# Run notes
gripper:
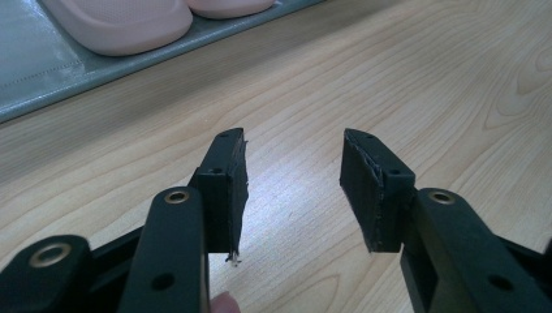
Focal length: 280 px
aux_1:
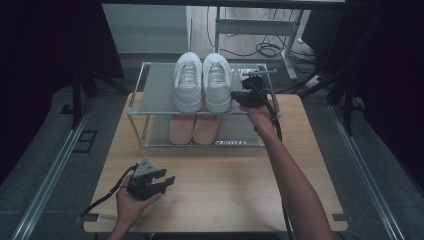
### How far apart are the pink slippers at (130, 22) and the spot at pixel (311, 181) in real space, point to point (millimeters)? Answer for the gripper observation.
166 millimetres.

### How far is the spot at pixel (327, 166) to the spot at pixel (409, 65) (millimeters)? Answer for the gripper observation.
146 millimetres.

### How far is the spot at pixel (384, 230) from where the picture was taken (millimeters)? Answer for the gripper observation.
83 millimetres.

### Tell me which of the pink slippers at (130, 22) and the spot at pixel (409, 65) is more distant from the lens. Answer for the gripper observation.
The spot at pixel (409, 65).

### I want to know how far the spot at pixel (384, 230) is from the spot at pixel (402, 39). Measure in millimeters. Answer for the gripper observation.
261 millimetres.

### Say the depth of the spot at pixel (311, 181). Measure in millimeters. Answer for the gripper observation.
182 millimetres.

